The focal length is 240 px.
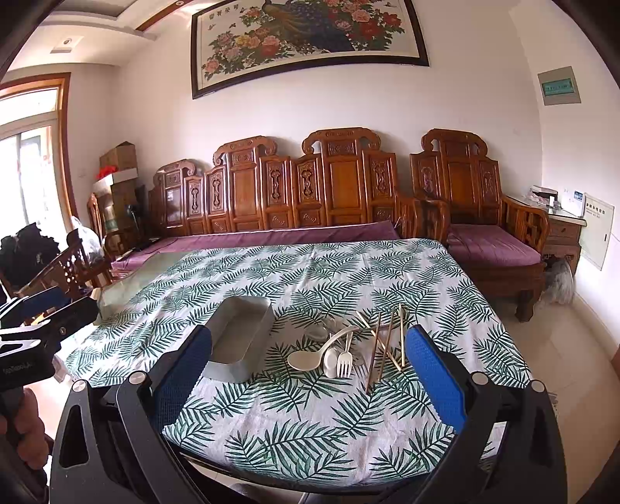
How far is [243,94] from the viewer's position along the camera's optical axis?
4.623 feet

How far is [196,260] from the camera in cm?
93.9

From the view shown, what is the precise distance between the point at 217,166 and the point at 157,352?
61.10 inches

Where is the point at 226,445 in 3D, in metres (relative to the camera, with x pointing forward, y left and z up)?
(0.257, 0.120, -0.268)

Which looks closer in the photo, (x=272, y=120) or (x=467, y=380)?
(x=467, y=380)

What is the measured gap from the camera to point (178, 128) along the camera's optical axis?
62.27 inches

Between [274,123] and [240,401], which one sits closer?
[240,401]

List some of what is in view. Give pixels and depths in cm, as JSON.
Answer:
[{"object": "carved wooden bench", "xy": [295, 194], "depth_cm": 156.2}, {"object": "cream ladle-like spoon", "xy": [306, 359], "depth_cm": 40.1}, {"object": "smaller pale spoon", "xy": [331, 357], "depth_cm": 39.6}]

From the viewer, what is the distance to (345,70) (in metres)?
1.23

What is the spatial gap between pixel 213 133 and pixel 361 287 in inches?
66.19

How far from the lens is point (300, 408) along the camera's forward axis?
0.32 metres

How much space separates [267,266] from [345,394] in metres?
0.55

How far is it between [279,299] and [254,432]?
368mm

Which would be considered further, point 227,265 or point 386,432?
point 227,265

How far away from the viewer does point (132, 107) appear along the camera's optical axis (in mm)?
1537

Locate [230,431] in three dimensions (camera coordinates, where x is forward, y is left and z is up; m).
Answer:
(0.281, 0.119, -0.256)

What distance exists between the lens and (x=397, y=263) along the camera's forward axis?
28.68 inches

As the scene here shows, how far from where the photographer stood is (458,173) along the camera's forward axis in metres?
1.29
